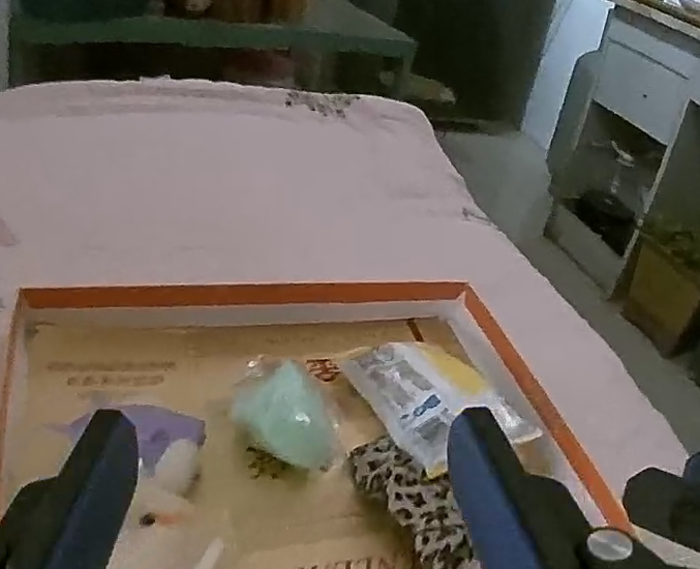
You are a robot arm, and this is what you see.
The estimated depth of point (x=141, y=408) from the camera is 285 mm.
The estimated depth of point (x=592, y=40) from the camera is 2230 mm.
The estimated depth of point (x=39, y=220) from the camera is 460 mm.
The estimated depth of point (x=686, y=285) from the camera is 1351 mm.
The estimated depth of point (x=432, y=172) from the camera is 686 mm.
